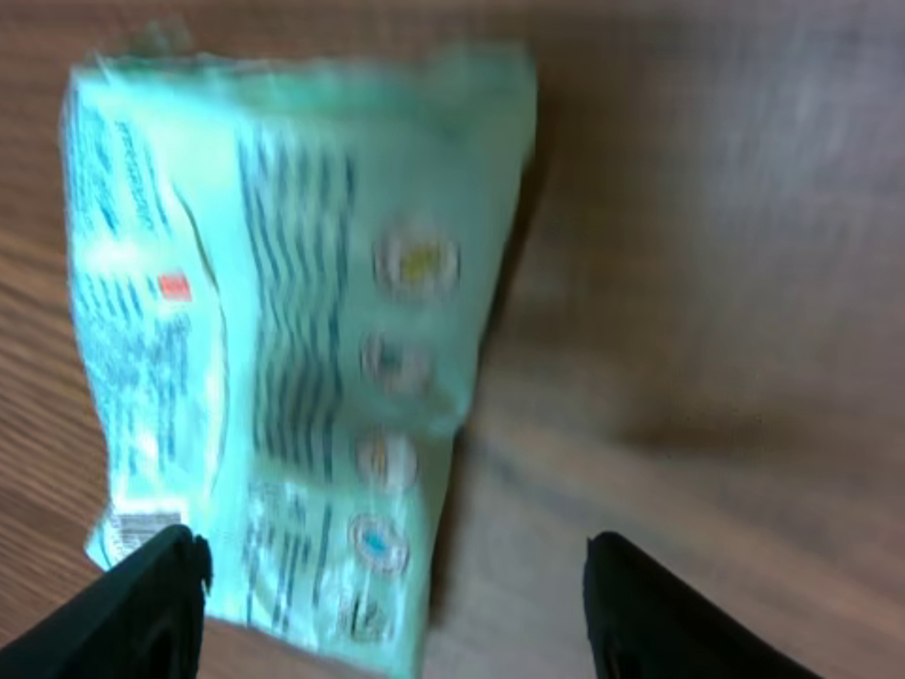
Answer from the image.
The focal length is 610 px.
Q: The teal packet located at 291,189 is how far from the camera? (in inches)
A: 3.5
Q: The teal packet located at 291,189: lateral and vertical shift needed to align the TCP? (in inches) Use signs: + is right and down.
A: -0.7, -2.1
